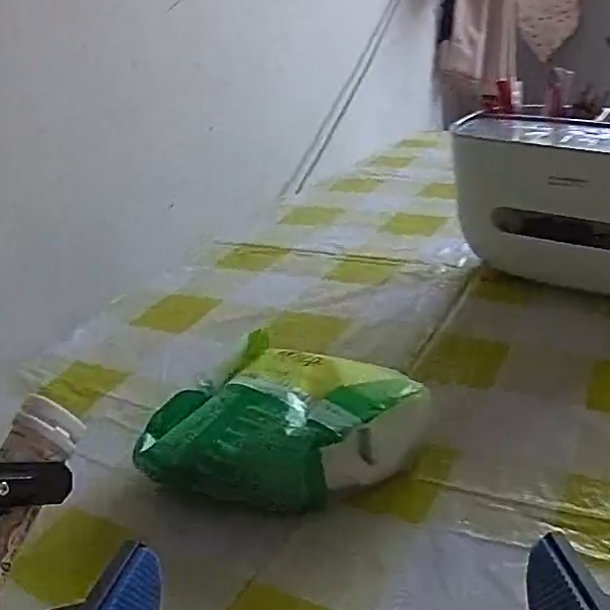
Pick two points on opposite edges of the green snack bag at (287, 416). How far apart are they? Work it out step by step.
Real span ~ 8.0 cm
Opposite edges: (259, 508), (307, 352)
Span in pixels = sqrt((307 - 259)**2 + (508 - 352)**2) = 163 px
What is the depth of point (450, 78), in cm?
150.9
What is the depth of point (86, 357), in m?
0.431
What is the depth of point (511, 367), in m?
0.370
